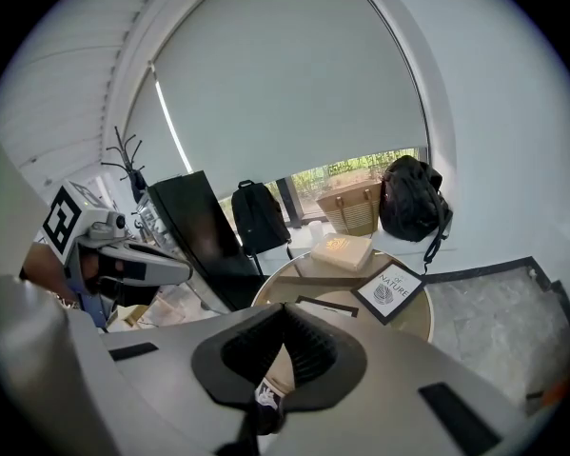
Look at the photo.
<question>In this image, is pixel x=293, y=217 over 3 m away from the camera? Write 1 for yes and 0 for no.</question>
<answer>0</answer>
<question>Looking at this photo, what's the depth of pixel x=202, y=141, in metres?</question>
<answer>1.028</answer>
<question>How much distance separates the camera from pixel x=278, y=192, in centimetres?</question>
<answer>108.8</answer>
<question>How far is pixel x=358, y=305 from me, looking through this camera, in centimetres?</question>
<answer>39.4</answer>
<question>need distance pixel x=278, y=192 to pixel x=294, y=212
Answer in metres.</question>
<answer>0.197</answer>
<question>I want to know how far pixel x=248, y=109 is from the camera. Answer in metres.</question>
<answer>0.786</answer>
